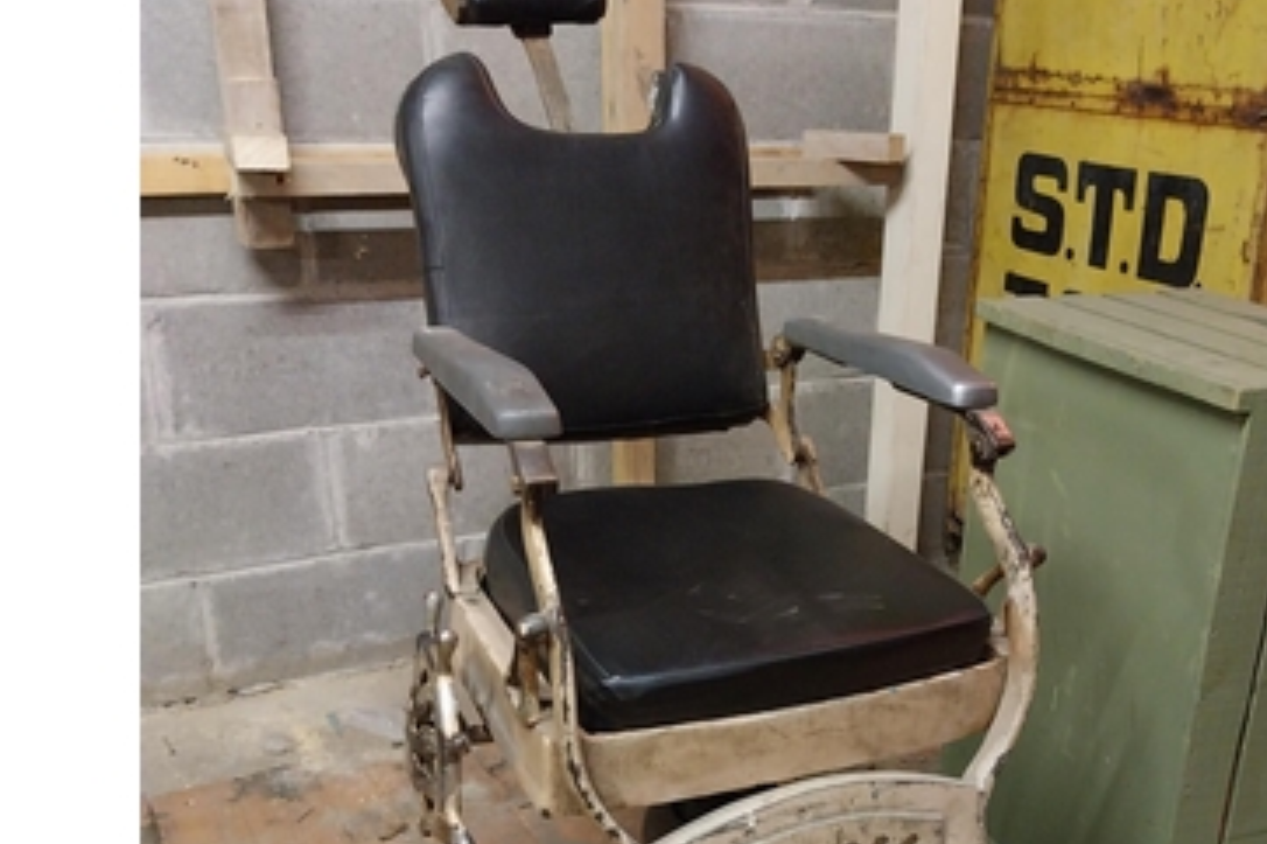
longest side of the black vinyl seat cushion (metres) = 0.46
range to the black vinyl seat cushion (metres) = 1.80
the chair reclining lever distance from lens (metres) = 1.91
